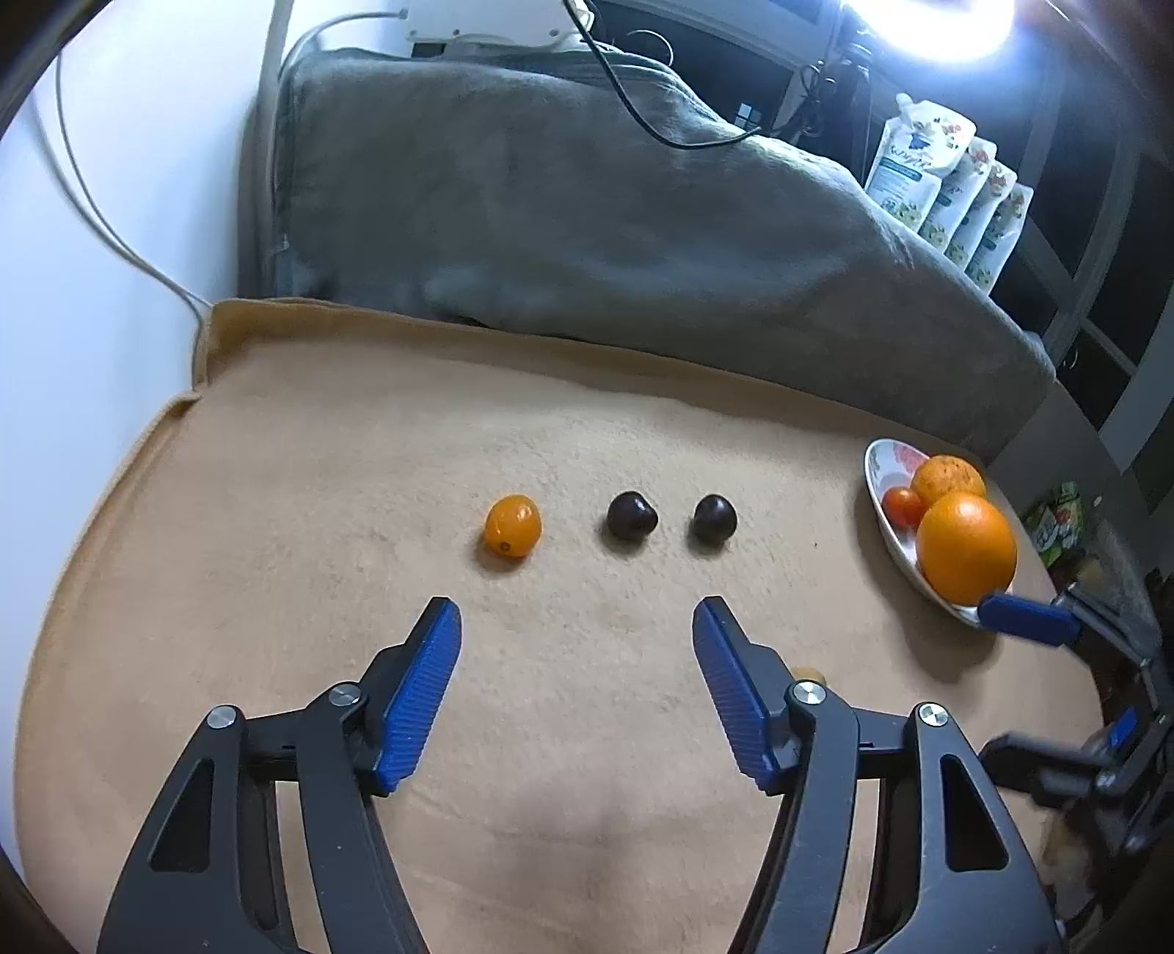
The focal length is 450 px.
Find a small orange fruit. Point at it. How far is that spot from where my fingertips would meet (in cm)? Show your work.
Where the fingertips would meet: pixel (577, 605), depth ≈ 13.1 cm
Small orange fruit: pixel (512, 525), depth ≈ 18.6 cm
Forward = object depth - fingertip depth = 18.6 - 13.1 = 5.5 cm
Right of the fingertips ≈ -2.7 cm
Down from the fingertips ≈ -1.9 cm
Straight-line distance = √(forward² + right² + down²) = √(5.5² + (-2.7)² + (-1.9)²) = 6.4 cm
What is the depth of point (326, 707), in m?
0.067
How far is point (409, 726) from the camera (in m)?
0.075
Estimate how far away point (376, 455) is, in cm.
21.0
